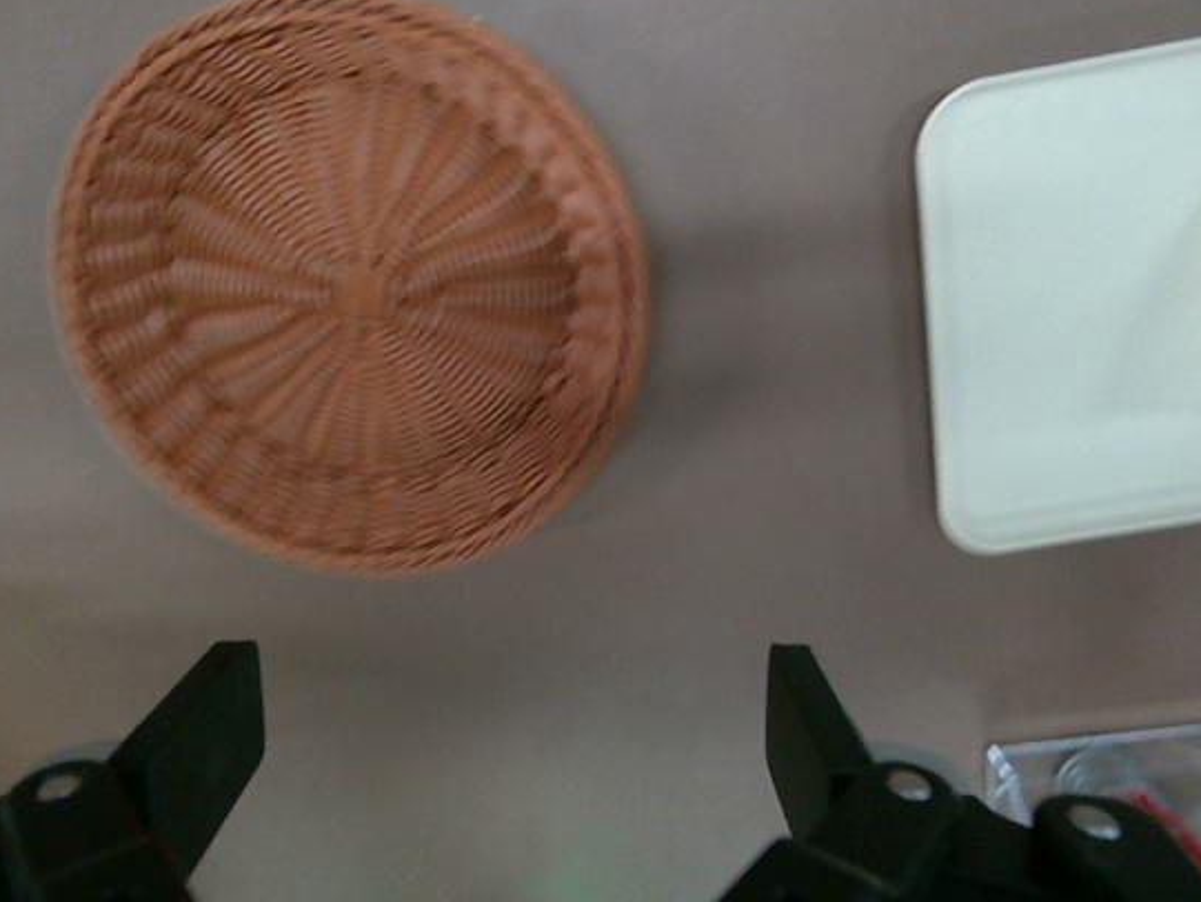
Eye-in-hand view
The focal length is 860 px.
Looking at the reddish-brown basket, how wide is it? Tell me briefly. Around 11.3 inches across.
